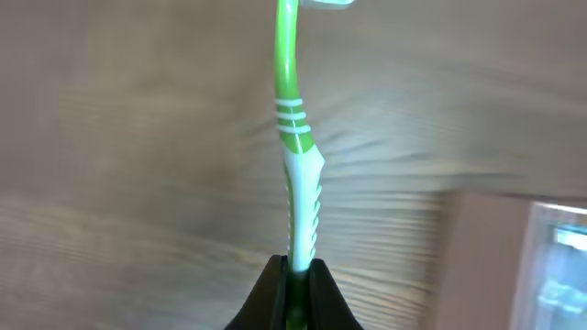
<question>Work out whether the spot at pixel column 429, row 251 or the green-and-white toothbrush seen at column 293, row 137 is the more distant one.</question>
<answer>The spot at pixel column 429, row 251</answer>
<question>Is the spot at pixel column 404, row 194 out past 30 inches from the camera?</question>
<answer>No</answer>
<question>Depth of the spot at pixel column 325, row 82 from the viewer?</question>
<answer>Roughly 10.5 inches</answer>
